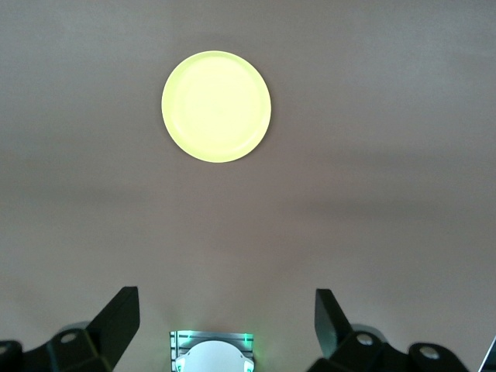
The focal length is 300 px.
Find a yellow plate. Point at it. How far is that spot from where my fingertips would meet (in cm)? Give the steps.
Where the fingertips would meet: pixel (230, 296), depth ≈ 16.4 cm
Yellow plate: pixel (215, 98), depth ≈ 51.4 cm
Ahead = object depth − fingertip depth = 51.4 − 16.4 = 35.0 cm
Right of the fingertips ≈ -4.8 cm
Down from the fingertips ≈ -21.2 cm
Straight-line distance = √(ahead² + right² + down²) = √(35.0² + (-4.8)² + (-21.2)²) = 41.2 cm
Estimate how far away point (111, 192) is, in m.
0.577
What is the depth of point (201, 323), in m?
0.689
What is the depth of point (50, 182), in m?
0.569
